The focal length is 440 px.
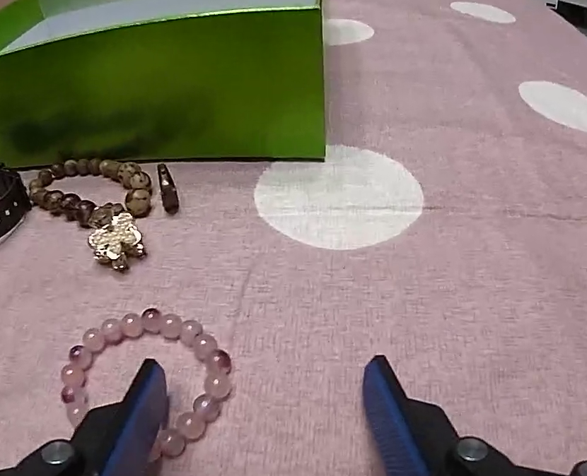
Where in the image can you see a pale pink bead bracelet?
(131,328)

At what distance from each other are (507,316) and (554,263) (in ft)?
0.125

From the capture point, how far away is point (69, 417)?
0.117m

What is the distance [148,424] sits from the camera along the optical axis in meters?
0.097

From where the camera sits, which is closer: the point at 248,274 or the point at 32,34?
the point at 248,274

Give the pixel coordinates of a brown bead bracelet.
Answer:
(102, 193)

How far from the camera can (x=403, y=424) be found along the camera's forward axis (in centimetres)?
8.7

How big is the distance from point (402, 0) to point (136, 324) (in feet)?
1.340

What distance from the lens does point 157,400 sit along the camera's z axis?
0.106 metres

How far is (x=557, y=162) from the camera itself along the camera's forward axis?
19.9 cm

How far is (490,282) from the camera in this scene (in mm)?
149

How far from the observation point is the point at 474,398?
119 millimetres

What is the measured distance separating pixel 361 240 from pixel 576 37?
1.271 feet

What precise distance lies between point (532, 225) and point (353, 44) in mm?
203

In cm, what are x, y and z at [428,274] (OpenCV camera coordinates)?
(4.9, 1.3, 15.3)

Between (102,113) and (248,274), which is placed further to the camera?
(102,113)

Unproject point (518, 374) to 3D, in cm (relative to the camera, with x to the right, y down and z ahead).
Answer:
(7.3, 4.3, 12.3)

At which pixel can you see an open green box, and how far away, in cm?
(145, 94), 18.0 cm

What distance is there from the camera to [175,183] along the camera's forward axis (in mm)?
197

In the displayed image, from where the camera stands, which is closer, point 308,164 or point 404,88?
point 308,164
